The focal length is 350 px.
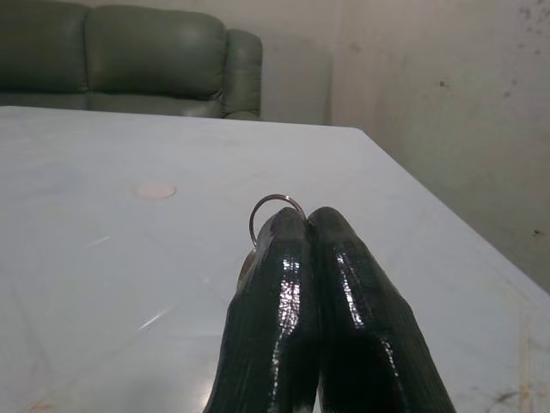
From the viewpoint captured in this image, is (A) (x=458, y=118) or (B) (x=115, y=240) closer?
(B) (x=115, y=240)

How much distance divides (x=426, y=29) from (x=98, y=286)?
0.955 m

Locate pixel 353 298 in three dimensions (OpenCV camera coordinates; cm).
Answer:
(1.5, 1.8, 6.3)

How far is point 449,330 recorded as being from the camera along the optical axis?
25.9 centimetres

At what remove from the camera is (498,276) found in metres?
0.333

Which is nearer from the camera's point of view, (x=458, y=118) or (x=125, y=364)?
(x=125, y=364)

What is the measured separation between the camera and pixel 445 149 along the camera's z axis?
0.809 meters

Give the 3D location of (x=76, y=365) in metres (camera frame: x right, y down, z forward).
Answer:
(-0.115, 0.095, 0.200)

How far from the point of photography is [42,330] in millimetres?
219

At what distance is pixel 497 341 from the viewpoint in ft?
0.839

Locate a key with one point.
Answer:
(275,207)

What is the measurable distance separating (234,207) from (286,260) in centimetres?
33.0

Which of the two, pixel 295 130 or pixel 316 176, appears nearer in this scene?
pixel 316 176

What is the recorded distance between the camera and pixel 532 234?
1.876 feet

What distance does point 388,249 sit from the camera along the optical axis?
1.149ft

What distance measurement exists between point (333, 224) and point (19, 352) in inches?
8.67

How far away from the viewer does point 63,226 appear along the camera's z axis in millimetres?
326

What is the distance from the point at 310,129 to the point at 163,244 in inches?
22.33
